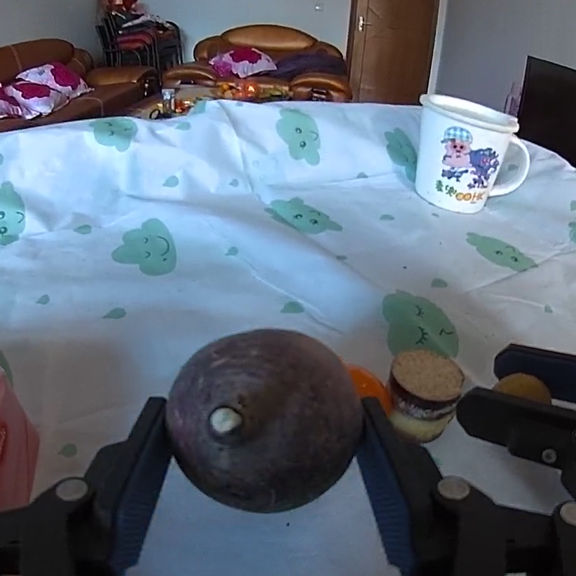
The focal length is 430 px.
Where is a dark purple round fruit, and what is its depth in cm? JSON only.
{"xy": [262, 417], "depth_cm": 8.8}
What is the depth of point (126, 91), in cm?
275.5
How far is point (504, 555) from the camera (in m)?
0.05
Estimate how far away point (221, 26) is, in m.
3.61
